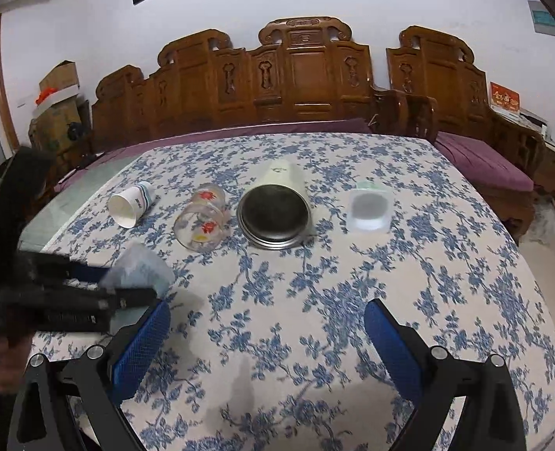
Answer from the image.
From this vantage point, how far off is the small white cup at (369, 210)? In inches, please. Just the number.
12.1
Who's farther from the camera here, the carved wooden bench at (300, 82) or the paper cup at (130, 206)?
carved wooden bench
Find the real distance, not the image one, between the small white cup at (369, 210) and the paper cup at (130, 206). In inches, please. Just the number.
15.2
